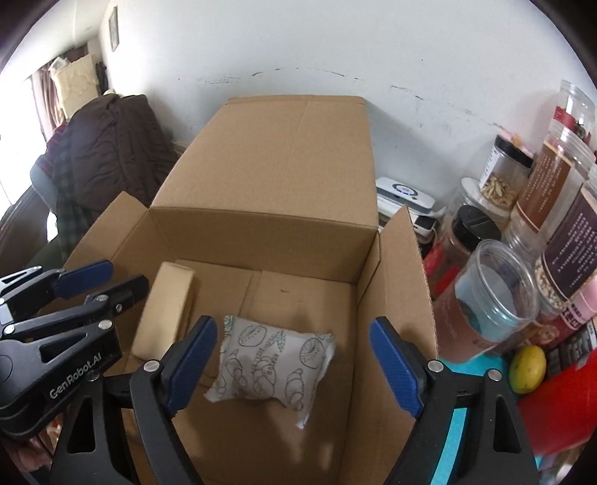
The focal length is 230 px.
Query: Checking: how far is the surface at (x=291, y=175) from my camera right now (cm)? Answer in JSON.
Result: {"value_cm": 21.2}
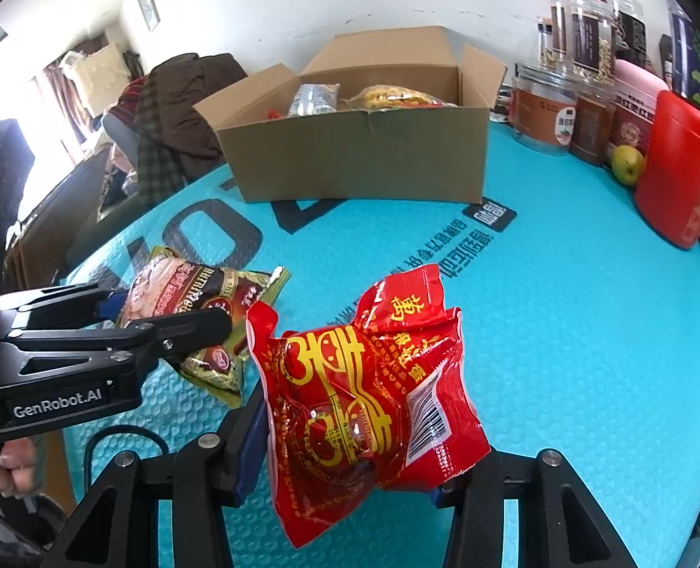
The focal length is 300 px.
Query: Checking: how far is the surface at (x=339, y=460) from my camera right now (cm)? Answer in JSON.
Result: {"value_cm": 8.2}
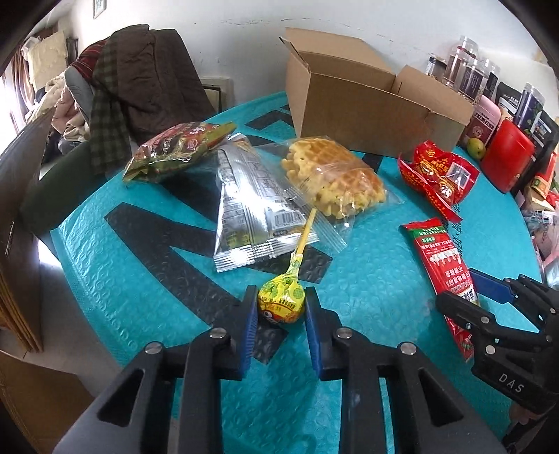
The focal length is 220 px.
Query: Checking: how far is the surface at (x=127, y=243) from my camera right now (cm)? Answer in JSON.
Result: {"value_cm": 13.2}
